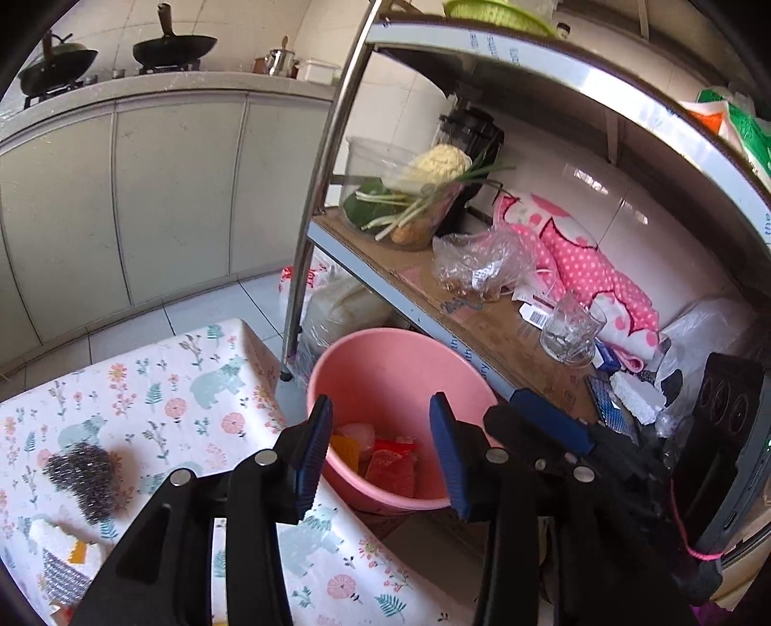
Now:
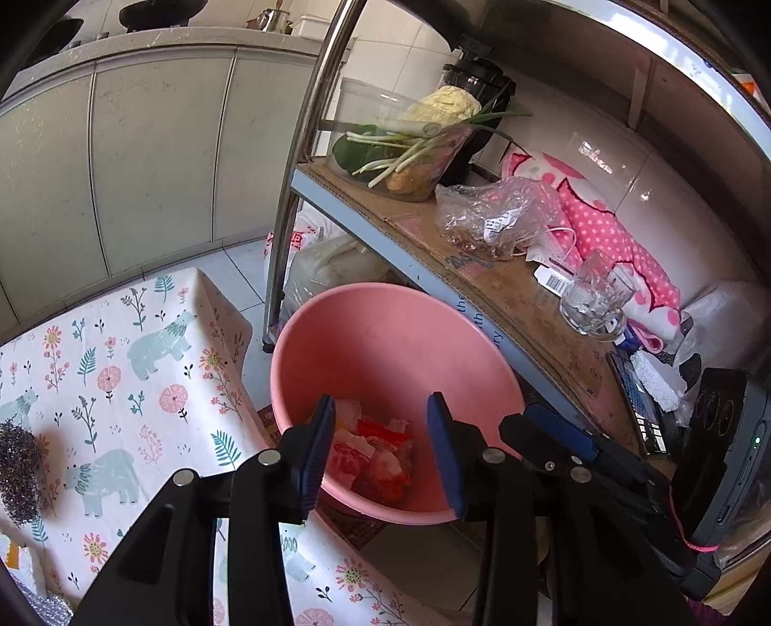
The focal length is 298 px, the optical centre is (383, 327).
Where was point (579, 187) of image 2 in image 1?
[564, 225]
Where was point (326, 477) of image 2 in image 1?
[352, 475]
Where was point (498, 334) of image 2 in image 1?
[484, 366]
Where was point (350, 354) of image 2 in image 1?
[364, 385]
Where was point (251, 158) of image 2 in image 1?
[264, 197]
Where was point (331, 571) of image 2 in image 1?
[355, 544]
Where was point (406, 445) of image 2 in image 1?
[412, 457]
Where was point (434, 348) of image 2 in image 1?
[433, 379]
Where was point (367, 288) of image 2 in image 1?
[378, 333]
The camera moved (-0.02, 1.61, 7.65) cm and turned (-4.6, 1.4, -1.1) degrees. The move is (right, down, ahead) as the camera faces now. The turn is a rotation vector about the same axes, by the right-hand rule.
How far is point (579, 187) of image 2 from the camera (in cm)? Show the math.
In image 1: (564, 225)
Lens distortion: too large to triangulate
Depth ≈ 42.0 cm
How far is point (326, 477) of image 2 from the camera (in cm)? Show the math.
In image 1: (352, 475)
Lens distortion: too large to triangulate
Depth ≈ 15.6 cm
